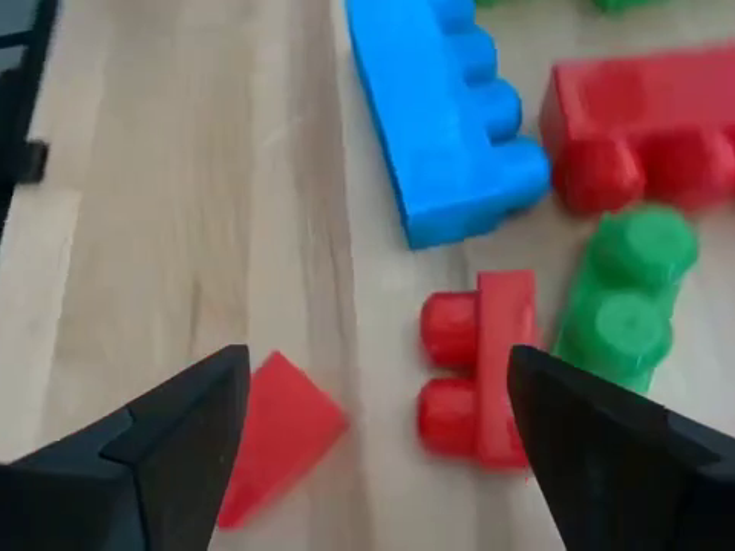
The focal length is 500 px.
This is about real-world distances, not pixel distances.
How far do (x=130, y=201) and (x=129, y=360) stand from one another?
0.084m

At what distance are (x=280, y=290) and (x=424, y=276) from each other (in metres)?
0.061

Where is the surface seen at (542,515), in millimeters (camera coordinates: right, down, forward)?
(58, 79, 167)

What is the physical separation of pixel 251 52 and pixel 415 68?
0.112 meters

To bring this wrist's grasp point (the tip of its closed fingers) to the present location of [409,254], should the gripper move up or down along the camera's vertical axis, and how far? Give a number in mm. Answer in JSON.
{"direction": "up", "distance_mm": 28}

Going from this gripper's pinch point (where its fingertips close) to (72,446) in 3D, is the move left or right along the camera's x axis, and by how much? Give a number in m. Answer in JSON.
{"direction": "left", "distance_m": 0.040}

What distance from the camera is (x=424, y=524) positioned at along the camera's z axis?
0.169 m

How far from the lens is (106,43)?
0.967 feet

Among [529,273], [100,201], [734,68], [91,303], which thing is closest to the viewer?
[529,273]

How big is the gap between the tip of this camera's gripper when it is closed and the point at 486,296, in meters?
0.068

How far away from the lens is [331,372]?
0.638ft

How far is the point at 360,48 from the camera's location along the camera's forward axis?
0.219 m

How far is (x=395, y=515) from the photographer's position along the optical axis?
17.1cm

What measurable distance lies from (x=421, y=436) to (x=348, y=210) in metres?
0.105

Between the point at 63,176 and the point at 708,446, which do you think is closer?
the point at 708,446

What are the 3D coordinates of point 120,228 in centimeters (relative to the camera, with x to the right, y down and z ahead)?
(-12.3, -2.3, 23.6)

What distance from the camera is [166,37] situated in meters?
0.289

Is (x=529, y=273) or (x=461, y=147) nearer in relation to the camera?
(x=529, y=273)

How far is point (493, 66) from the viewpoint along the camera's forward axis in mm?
219

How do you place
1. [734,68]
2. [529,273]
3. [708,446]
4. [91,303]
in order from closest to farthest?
[708,446], [529,273], [734,68], [91,303]

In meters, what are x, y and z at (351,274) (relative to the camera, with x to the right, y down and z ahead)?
(-0.007, 0.000, 0.210)

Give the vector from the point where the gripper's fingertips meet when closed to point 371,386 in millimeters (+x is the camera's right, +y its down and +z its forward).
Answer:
(-1, 24, 81)

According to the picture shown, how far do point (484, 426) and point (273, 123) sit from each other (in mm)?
179

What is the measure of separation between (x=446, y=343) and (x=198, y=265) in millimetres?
120

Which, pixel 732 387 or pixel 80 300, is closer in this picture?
pixel 732 387

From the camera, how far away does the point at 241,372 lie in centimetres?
9.7

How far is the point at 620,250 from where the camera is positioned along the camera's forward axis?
16.2cm
